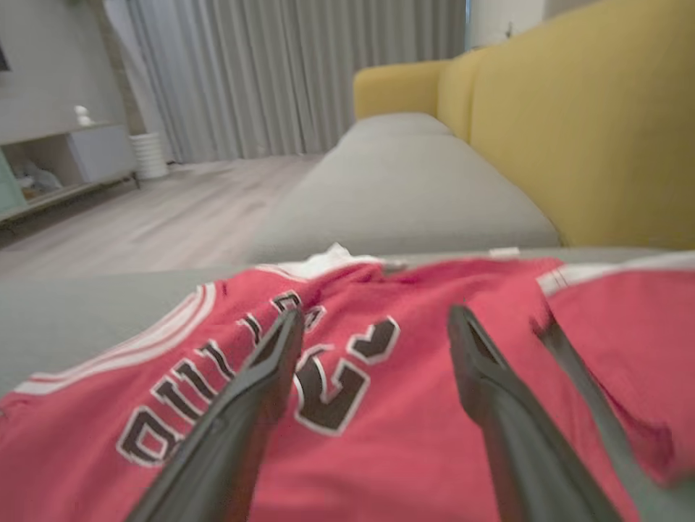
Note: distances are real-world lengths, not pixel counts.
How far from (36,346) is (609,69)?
74.8 cm

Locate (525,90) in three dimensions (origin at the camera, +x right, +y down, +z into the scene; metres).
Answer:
(0.412, -0.393, 0.827)

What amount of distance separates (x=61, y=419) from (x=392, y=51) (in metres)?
3.638

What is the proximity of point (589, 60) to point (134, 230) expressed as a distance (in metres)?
2.054

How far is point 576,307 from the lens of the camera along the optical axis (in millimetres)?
233

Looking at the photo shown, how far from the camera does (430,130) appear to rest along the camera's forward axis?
1689mm

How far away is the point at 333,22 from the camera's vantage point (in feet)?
10.550

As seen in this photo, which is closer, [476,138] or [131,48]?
[476,138]

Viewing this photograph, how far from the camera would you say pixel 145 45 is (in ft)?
11.397

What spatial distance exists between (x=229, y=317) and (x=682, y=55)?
58.7cm

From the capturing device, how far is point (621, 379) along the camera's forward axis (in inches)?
7.14

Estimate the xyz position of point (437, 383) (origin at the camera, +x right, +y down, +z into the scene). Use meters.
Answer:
(0.054, 0.074, 0.207)

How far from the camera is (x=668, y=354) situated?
0.181m

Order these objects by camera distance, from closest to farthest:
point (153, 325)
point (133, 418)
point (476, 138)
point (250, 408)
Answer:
point (250, 408) → point (133, 418) → point (153, 325) → point (476, 138)

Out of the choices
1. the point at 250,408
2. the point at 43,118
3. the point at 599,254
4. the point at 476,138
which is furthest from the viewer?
the point at 43,118

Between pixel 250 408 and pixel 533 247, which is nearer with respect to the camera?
pixel 250 408

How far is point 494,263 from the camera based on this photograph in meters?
0.326

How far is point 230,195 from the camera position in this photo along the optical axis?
2.390m

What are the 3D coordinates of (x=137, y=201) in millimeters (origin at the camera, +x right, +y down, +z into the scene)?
(-1421, -395, 2535)

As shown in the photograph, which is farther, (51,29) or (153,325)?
(51,29)

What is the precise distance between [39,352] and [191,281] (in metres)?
0.148

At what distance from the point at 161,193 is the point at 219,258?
1.535 metres

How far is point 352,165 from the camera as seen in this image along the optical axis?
0.989 meters
